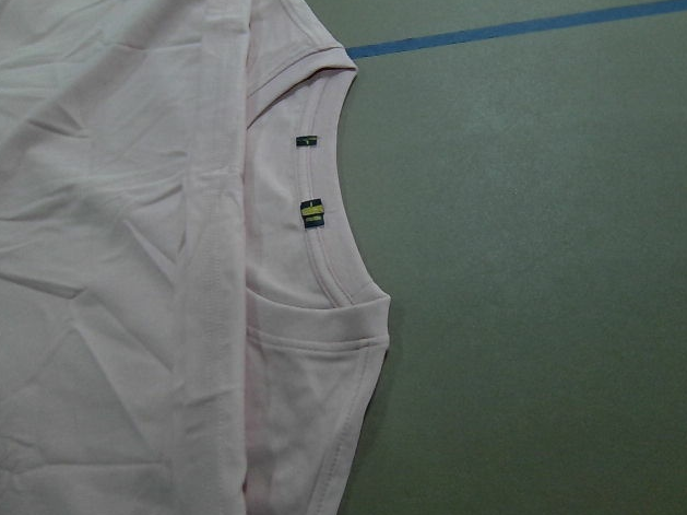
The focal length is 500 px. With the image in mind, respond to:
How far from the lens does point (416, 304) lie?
241mm

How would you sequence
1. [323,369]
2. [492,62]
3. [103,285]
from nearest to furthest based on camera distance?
1. [323,369]
2. [103,285]
3. [492,62]

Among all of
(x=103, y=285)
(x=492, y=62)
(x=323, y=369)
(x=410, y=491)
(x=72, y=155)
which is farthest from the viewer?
(x=72, y=155)

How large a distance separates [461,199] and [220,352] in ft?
0.471

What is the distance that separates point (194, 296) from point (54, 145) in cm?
15.9

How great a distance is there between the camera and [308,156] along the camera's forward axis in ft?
0.948

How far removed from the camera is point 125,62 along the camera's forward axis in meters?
0.350

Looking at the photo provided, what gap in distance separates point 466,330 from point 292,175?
0.129 m

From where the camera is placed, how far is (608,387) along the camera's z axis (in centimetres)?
21.2

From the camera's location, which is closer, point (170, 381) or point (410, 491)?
point (410, 491)

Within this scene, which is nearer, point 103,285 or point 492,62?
point 103,285

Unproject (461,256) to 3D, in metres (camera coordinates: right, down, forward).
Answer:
(0.058, -0.001, 0.249)

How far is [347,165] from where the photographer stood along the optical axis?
0.930ft

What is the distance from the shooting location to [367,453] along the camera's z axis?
217 millimetres

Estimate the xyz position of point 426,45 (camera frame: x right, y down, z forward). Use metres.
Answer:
(0.052, -0.132, 0.313)

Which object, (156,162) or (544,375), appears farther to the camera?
(156,162)

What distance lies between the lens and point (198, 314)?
253 mm

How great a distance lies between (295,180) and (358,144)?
0.042m

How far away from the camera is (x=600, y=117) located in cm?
27.0

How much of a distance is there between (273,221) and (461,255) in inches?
3.98

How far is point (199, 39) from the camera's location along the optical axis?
1.143ft

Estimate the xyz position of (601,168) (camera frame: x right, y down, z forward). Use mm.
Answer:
(131, -45, 256)

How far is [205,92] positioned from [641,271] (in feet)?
0.866
